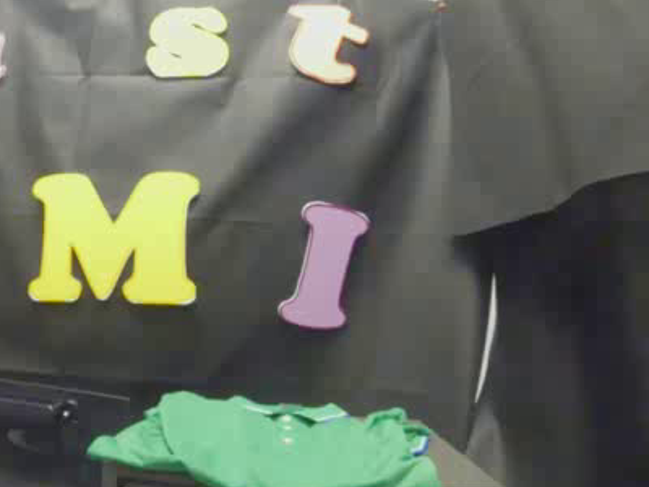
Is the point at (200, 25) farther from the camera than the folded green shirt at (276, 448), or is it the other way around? The point at (200, 25)
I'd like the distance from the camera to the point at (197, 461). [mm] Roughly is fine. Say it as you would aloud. Four hundred twenty-one millimetres
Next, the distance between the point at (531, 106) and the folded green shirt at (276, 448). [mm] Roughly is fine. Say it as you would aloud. Seven hundred seventy-one millimetres
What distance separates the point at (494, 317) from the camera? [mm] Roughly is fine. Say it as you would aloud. One thousand seventy-nine millimetres
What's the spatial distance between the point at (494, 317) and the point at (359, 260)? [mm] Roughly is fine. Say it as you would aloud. Three hundred twenty-seven millimetres
